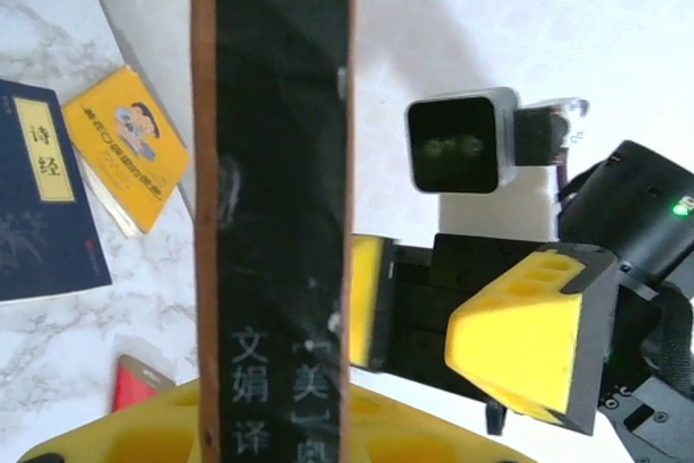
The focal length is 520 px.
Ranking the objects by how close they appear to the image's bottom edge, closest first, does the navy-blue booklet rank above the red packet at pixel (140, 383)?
no
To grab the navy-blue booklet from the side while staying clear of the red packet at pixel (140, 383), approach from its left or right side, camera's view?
left
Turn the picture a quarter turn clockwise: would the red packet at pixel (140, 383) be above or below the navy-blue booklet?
below
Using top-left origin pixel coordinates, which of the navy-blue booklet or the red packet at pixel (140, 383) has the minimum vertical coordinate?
the navy-blue booklet
